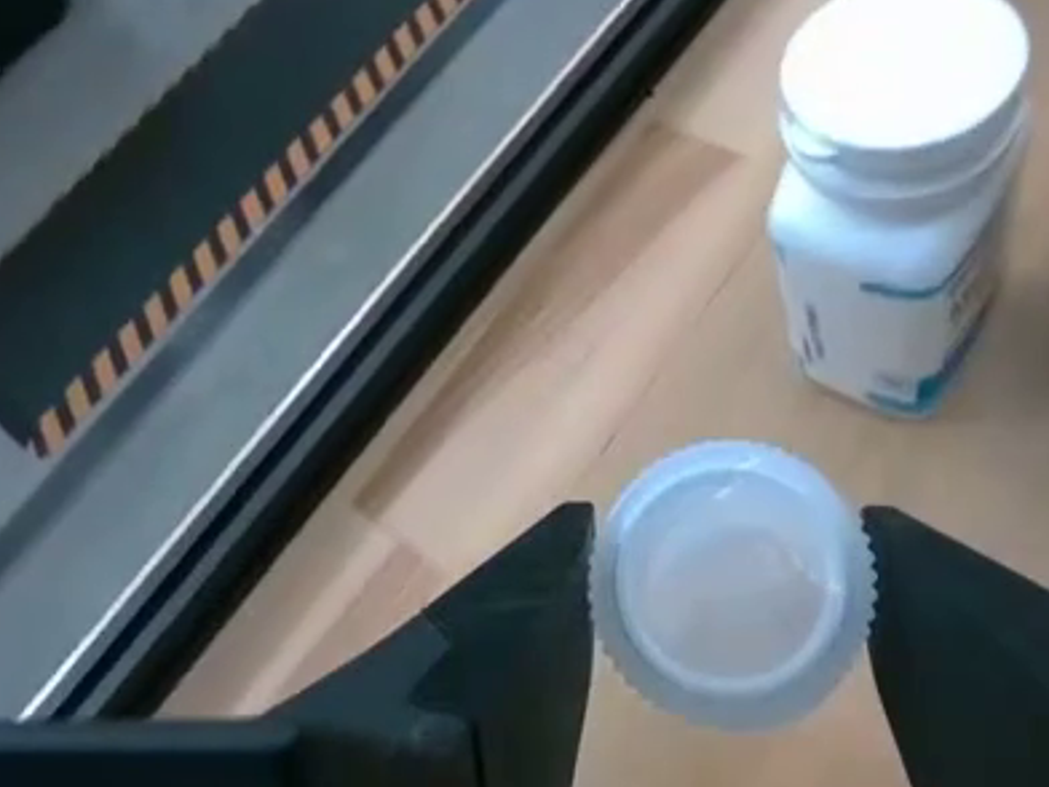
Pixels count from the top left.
How wide do my fingers need to spread to hold the white cap at pixel (x=734, y=566)? In centimetres, please. Use a full sentence.
Side to side, the width of the white cap at pixel (x=734, y=566) is about 3.2 centimetres.
depth from camera for the white cap at pixel (x=734, y=566)
In centimetres, please. Use a full sentence.
Relative to the camera, the white cap at pixel (x=734, y=566) sits at a depth of 9.9 centimetres.
